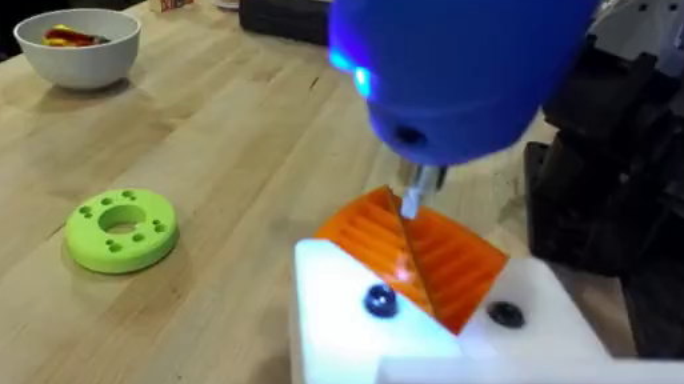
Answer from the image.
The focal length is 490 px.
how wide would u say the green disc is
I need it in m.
Approximately 0.087 metres.
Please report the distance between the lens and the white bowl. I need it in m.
Approximately 0.576 metres.
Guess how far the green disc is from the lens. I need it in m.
Approximately 0.417 metres.
